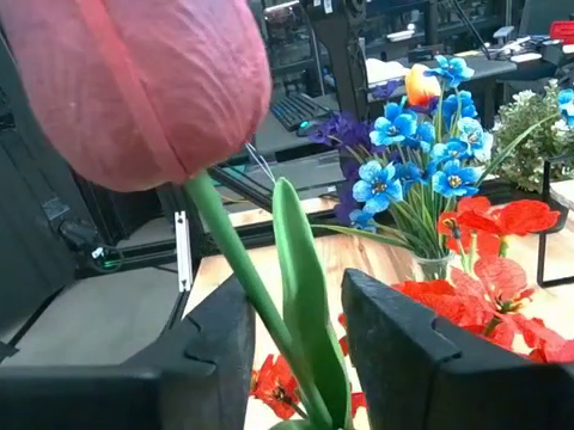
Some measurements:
**How far back from the lens is the pink tulip at (144, 83), in centimeters? Just the number.**
7.1

**Do you think the spot at pixel (221, 86) or the spot at pixel (18, 343) is closer to the camera?**
spot at pixel (221, 86)

**distance the pink tulip at (144, 83) and the spot at pixel (344, 66)
(Unit: centimeters) Just the number.**
58.1

